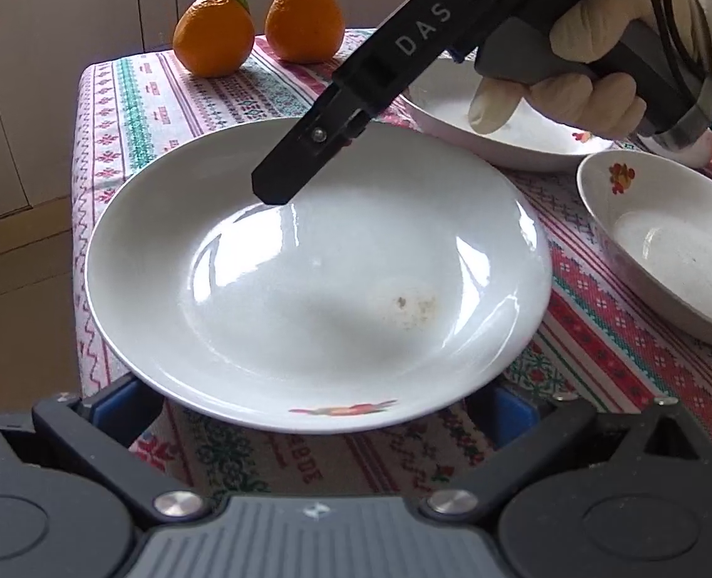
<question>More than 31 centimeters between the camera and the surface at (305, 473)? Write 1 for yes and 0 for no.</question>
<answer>0</answer>
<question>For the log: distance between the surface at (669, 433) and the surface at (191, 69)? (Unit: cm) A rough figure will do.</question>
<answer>About 44 centimeters, straight-line.</answer>
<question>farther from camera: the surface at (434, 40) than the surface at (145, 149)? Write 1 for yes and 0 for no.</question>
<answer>0</answer>
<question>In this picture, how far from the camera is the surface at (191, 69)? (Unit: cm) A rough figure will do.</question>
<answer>I'd estimate 38 centimeters.</answer>
